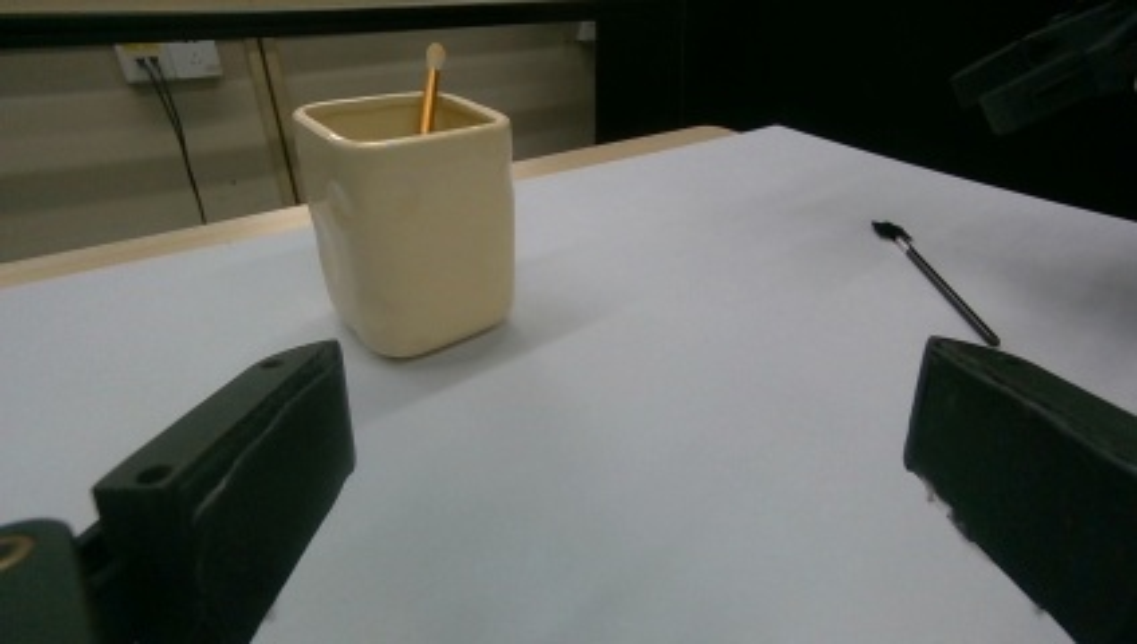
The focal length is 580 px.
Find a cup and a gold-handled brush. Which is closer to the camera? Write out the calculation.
Cup: at (408, 191), depth ≈ 24.2 cm
Gold-handled brush: at (435, 55), depth ≈ 30.2 cm
Compare the depths: 24.2 < 30.2
Closer: cup
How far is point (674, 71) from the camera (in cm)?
150.2
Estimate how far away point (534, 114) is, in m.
1.825
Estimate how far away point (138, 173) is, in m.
1.216
